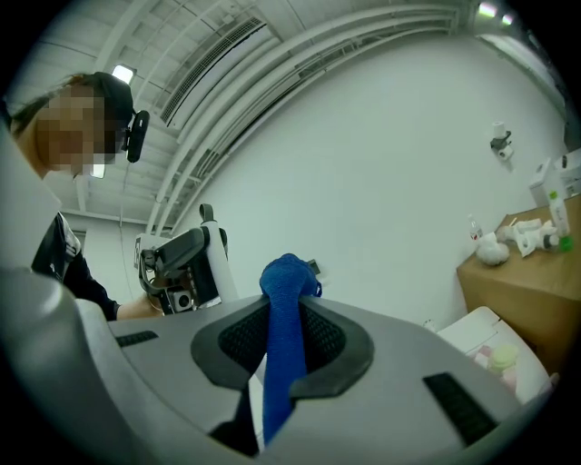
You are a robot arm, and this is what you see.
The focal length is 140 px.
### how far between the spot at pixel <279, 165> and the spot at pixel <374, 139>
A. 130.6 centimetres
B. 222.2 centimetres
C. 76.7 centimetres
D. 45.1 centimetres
C.

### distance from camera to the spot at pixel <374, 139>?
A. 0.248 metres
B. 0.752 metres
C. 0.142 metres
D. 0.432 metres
B.

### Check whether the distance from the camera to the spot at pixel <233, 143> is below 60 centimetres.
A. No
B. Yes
A.

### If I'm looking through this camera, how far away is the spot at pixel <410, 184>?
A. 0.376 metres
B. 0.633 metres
B.

